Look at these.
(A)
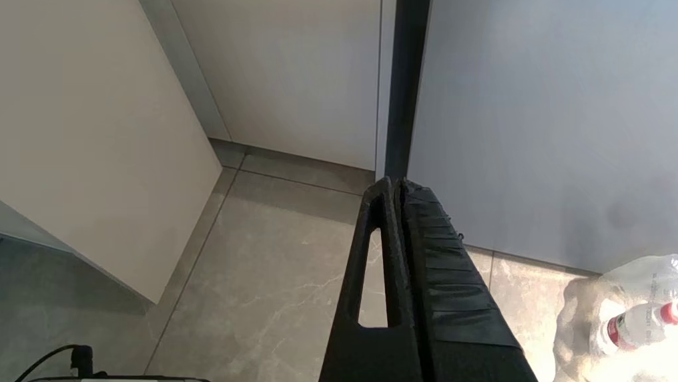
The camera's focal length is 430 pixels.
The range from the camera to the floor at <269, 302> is 86 cm.
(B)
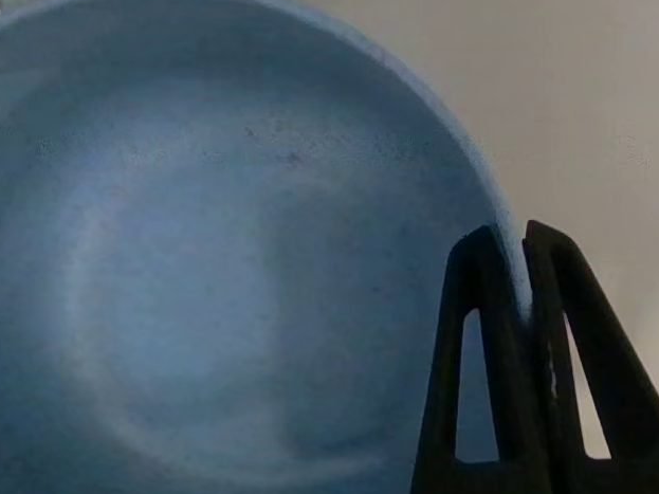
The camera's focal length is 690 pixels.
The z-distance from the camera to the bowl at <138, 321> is 20 cm.
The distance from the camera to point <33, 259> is 19 cm.
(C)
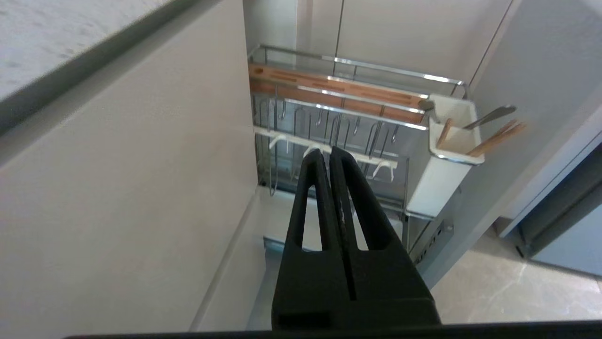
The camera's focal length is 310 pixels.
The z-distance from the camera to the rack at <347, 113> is 58 cm.
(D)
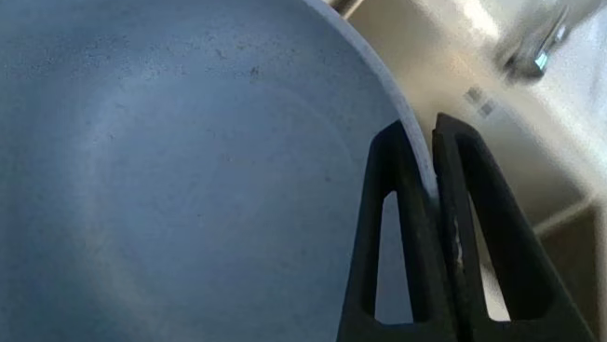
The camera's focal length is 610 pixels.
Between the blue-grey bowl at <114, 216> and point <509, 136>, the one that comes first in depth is the blue-grey bowl at <114, 216>.
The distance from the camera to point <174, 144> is 19 cm.
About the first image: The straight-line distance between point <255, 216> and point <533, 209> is 56 cm.
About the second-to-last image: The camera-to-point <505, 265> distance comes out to 98 cm.
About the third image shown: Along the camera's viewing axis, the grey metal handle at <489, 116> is 46 cm out.
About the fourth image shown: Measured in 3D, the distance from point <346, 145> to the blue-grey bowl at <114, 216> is 8 cm.
